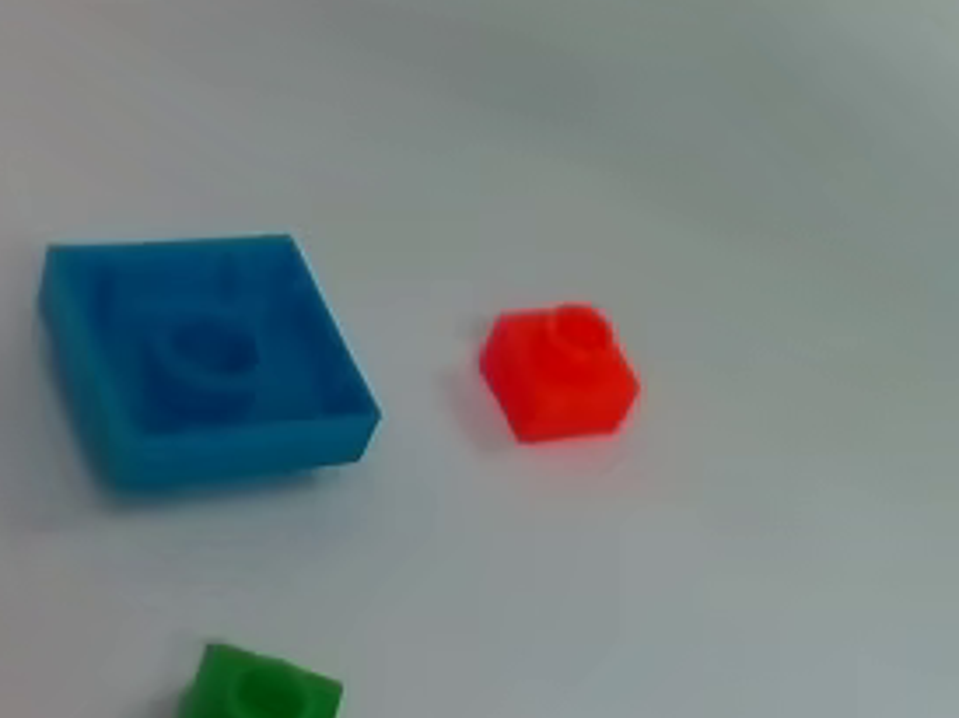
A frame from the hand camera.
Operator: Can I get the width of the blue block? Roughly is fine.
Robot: 3 centimetres
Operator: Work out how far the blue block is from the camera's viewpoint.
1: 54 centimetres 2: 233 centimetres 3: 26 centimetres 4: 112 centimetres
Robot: 3: 26 centimetres
